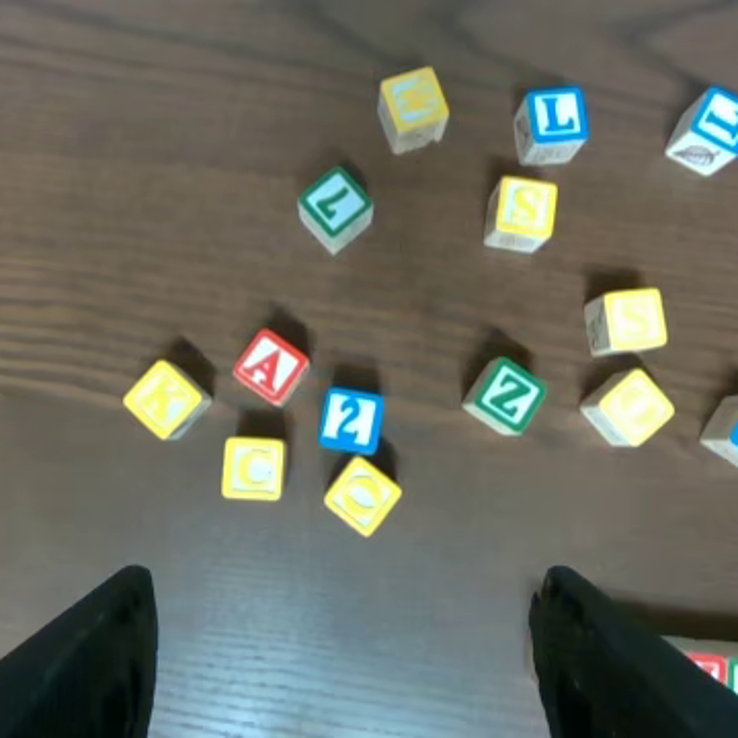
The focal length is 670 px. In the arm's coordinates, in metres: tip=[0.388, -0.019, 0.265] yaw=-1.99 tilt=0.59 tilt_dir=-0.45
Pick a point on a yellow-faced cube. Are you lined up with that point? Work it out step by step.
Yellow-faced cube: at (363, 493)
Going straight down, the gripper lands at: (325, 502)
Error right in the picture ≈ 0.019 m
Error up in the picture ≈ 0.005 m
Picture right, in the arm's axes = (cos(yaw), sin(yaw)) = (cos(-1.99), sin(-1.99)) = (-0.407, -0.913)
Picture up, in the arm's axes = (-sin(yaw), cos(yaw)) = (0.913, -0.407)
Move = error right * picture right + error up * picture up = 0.019 * (-0.407, -0.913) + 0.005 * (0.913, -0.407) = (-0.003, -0.019) m
Goal = tip + move = (0.388, -0.019) + (-0.003, -0.019) = (0.385, -0.038) m
Length of the move = sqrt((-0.003)^2 + (-0.019)^2) = 0.019 m
Lined up (within 0.02 m)? 0.019 < 0.02, so yes
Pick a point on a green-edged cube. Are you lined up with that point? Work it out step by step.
Green-edged cube: at (505, 398)
Going straight down, the gripper lands at: (325, 502)
Error right in the picture ≈ 0.091 m
Error up in the picture ≈ 0.053 m
Picture right, in the arm's axes = (cos(yaw), sin(yaw)) = (cos(-1.99), sin(-1.99)) = (-0.407, -0.913)
Picture up, in the arm's axes = (-sin(yaw), cos(yaw)) = (0.913, -0.407)
Move = error right * picture right + error up * picture up = 0.091 * (-0.407, -0.913) + 0.053 * (0.913, -0.407) = (0.011, -0.105) m
Goal = tip + move = (0.388, -0.019) + (0.011, -0.105) = (0.399, -0.124) m
Length of the move = sqrt(0.011^2 + (-0.105)^2) = 0.106 m
Lined up (within 0.02 m)? 0.106 >= 0.02, so no
